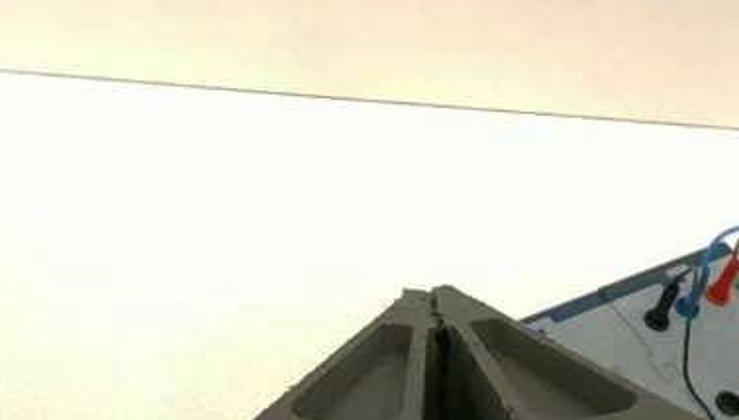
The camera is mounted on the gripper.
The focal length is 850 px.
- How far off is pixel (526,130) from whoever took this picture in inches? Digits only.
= 28.1
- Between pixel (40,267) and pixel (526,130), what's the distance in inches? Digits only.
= 15.5
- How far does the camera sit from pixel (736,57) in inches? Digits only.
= 27.5
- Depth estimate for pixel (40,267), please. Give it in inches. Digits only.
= 22.0
